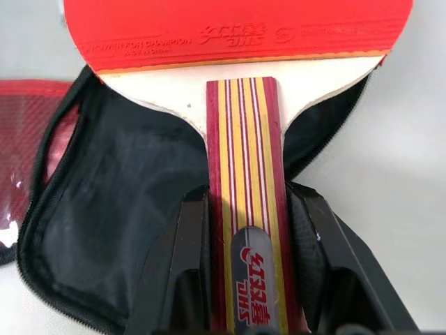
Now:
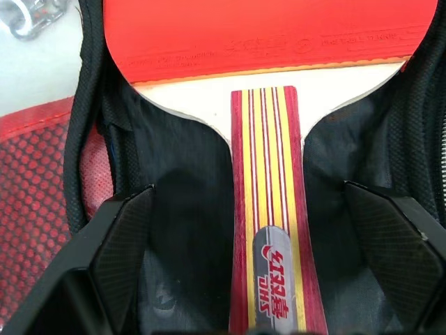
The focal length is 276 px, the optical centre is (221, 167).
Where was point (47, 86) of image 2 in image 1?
[58, 67]
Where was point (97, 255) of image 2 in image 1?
on the gripper
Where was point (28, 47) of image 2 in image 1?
[61, 32]
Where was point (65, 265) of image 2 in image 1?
on the gripper
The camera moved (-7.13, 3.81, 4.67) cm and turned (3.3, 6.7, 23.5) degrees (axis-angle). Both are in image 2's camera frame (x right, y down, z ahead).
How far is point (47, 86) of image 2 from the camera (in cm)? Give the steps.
Same point in image 1: (58, 67)
Lens distortion: small
Corrected for the turn = (58, 67) rotated by (-3.3, -6.7, -23.5) degrees = (-12, 161)
Shift in y = 161 - 86 = 75 px
Pixels from centre = 161 - 167 = -6 px
Depth = (focal length * move down - pixels from centre * move ahead) / shift = (276 * 3.81 - (-6) * 4.67) / 75 = (1051.56 - (-28.02)) / 75 = 1079.58 / 75 = 14.4 cm
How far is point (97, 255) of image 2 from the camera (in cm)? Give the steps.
Same point in image 1: it moves with the camera, so can't triangulate
Depth by eye ≈ 6.1 cm
